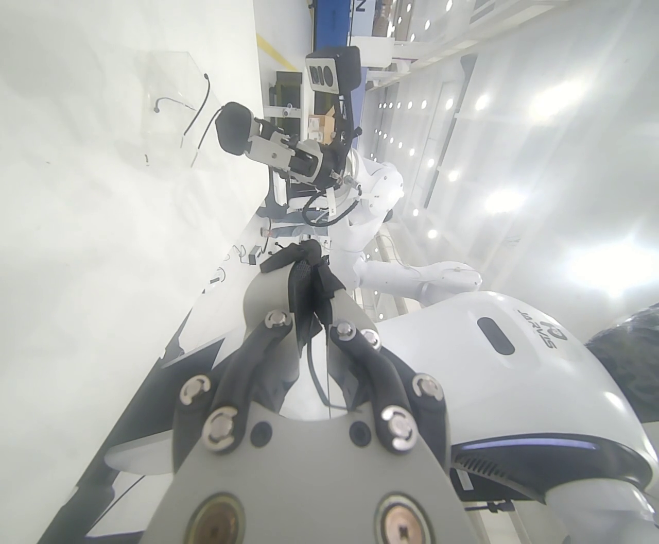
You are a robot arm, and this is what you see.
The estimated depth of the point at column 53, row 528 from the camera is 0.50 metres.
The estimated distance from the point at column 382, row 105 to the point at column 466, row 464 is 7.11 metres.
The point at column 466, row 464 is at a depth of 0.33 metres.
